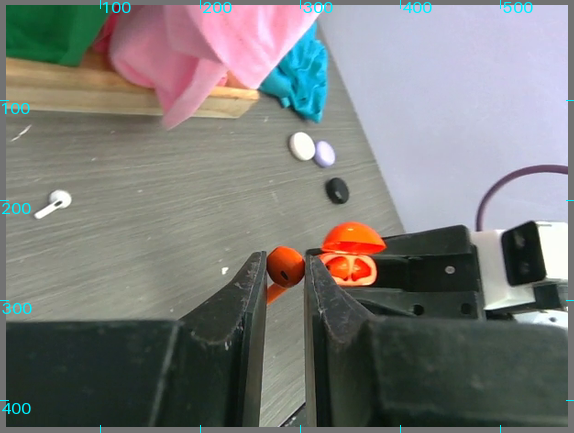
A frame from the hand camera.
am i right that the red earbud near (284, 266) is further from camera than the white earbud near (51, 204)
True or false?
False.
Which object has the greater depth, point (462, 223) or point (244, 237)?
Point (462, 223).
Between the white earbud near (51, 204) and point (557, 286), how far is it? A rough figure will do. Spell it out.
Thirty-nine centimetres.
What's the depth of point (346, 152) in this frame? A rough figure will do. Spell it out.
Seventy-four centimetres.
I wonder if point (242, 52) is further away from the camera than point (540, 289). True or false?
False.
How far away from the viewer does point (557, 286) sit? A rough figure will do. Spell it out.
Twenty-three centimetres.
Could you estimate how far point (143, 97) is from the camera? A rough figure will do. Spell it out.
Thirty-eight centimetres.
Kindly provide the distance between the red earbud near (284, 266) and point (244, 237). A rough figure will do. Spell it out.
Thirty-three centimetres.
